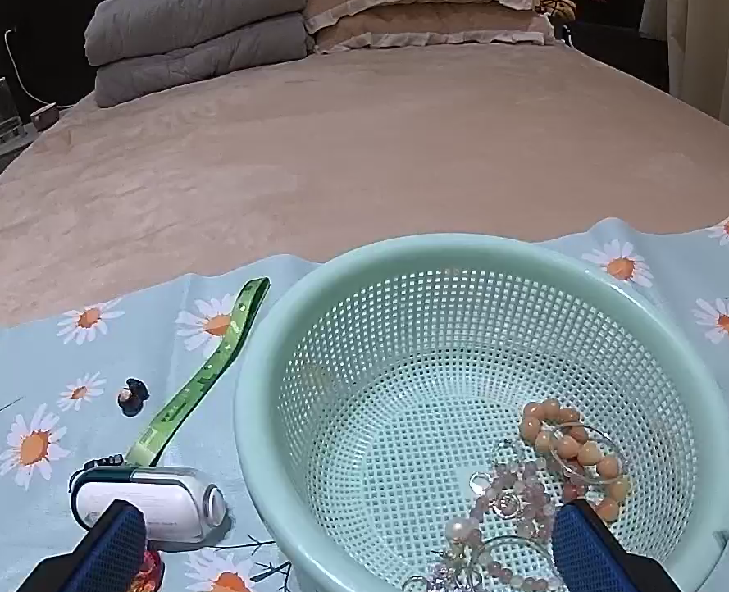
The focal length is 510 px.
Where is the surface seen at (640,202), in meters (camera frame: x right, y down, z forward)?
(0.280, -0.102, 0.456)

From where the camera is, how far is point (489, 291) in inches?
10.67

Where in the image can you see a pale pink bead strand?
(508,493)

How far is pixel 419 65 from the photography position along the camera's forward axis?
1.03m

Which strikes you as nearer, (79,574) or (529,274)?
(79,574)

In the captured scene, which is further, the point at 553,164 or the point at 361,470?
the point at 553,164

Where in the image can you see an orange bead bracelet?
[573, 444]

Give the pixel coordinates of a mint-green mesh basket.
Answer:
(266,353)

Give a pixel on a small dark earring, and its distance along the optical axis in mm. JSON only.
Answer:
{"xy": [134, 394], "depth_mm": 290}

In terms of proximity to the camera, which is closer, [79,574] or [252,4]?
[79,574]

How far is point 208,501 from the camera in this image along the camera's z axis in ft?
0.72

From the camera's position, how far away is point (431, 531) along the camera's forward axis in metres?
0.22

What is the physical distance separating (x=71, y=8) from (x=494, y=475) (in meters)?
1.93

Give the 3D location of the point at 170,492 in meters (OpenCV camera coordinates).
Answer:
(-0.092, 0.091, 0.214)

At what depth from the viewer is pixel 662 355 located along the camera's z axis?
0.711 feet

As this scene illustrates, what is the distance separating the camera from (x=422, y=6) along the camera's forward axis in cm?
124.9

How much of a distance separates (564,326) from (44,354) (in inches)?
14.79

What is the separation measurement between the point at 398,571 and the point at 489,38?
1.40m

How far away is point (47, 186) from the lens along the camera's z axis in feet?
2.30

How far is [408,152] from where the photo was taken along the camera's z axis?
0.58 m

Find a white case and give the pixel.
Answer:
(147, 505)

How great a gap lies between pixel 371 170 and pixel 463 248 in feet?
1.00

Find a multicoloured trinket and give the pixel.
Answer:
(138,579)
